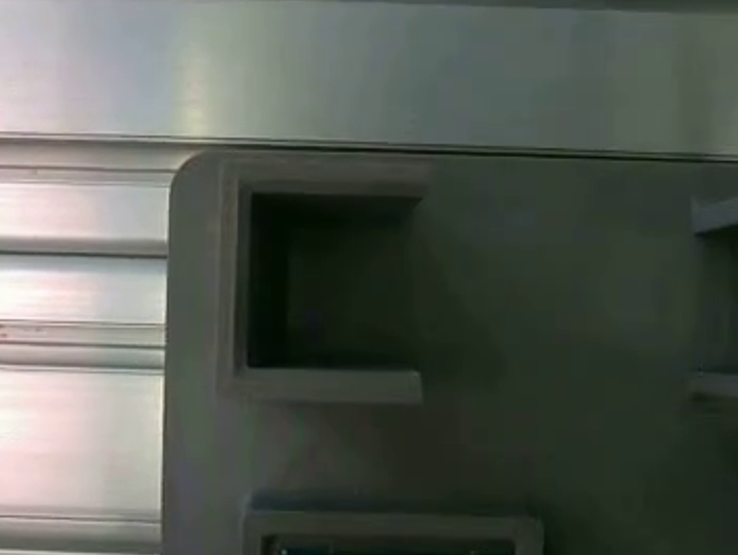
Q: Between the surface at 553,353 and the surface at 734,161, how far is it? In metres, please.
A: The Euclidean distance from the surface at 734,161 to the surface at 553,353 measures 0.058 metres.
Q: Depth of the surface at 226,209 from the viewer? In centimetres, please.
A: The surface at 226,209 has a depth from the camera of 13.1 centimetres.
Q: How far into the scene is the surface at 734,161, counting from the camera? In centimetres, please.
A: Seen from the camera, the surface at 734,161 lies at a depth of 18.3 centimetres.
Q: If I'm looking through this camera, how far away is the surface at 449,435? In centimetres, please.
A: The estimated depth of the surface at 449,435 from the camera is 16.9 centimetres.
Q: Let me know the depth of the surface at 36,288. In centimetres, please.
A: Seen from the camera, the surface at 36,288 lies at a depth of 17.1 centimetres.
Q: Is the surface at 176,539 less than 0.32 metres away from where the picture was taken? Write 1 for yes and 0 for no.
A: 1
